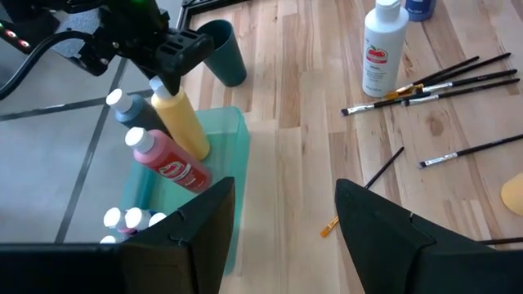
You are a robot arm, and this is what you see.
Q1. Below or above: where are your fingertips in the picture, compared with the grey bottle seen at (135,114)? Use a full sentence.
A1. In the picture, the fingertips are below the grey bottle seen at (135,114).

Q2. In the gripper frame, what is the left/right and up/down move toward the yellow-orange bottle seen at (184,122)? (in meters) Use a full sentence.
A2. The alignment correction needed for the yellow-orange bottle seen at (184,122) in the end effector's frame is 0.131 meters left and 0.044 meters down.

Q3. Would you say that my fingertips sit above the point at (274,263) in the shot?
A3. Yes.

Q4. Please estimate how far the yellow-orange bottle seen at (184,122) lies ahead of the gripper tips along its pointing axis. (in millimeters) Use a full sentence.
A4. In the gripper's forward direction, the gap from the tips to the yellow-orange bottle seen at (184,122) measures 293 millimeters.

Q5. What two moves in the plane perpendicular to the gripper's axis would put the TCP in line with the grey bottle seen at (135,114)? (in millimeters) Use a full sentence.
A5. To center the grey bottle seen at (135,114) on the tool axis, the gripper moves 196 millimeters left and 28 millimeters down.

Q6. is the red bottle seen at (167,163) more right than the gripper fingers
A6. no

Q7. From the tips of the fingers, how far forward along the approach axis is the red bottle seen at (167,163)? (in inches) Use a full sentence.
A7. The remaining forward travel before the fingers are even with the red bottle seen at (167,163) is 8.8 inches.

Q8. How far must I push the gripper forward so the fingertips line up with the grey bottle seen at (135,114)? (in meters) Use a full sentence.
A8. Along the tool axis, the grey bottle seen at (135,114) sits beyond the tool tip by 0.278 meters.

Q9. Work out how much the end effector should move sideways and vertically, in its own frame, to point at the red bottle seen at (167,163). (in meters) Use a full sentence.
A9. The sideways and vertical offset from the gripper's axis to the red bottle seen at (167,163) is 0.136 meters left and 0.081 meters down.

